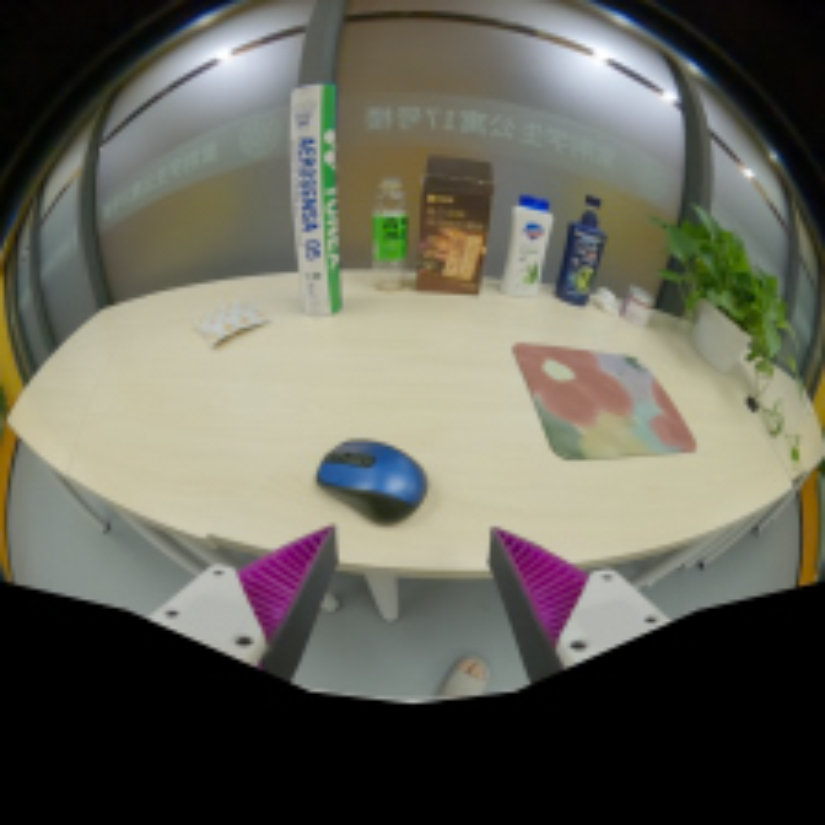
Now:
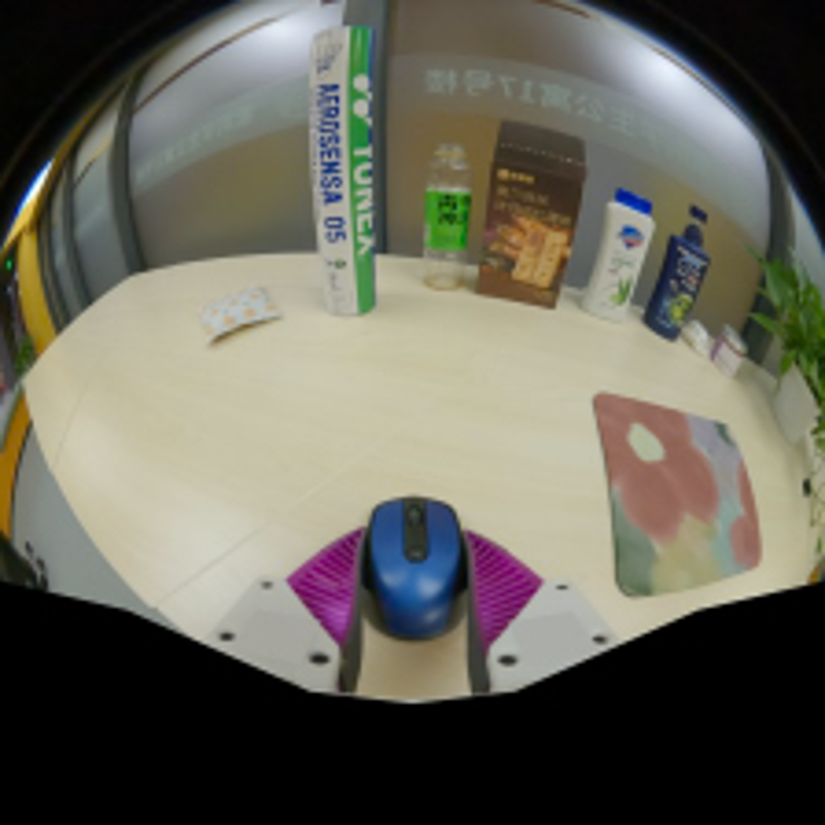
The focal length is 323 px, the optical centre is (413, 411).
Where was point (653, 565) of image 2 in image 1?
[580, 440]
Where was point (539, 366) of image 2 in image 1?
[470, 332]
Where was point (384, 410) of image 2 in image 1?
[366, 369]
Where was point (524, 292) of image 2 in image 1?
[453, 285]
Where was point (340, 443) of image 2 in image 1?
[340, 391]
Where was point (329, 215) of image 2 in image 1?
[308, 239]
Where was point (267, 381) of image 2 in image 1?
[272, 363]
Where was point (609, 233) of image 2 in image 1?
[516, 231]
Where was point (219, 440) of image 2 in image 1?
[244, 404]
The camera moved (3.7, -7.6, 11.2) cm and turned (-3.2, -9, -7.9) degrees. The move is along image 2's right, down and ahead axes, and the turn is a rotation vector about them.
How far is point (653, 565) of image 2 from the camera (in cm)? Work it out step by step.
Match in image 1: (580, 440)
Lens distortion: too large to triangulate
Depth by eye ≈ 17.0 cm
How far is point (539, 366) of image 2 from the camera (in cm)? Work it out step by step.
Match in image 1: (470, 332)
Lens distortion: too large to triangulate
Depth by eye ≈ 32.1 cm
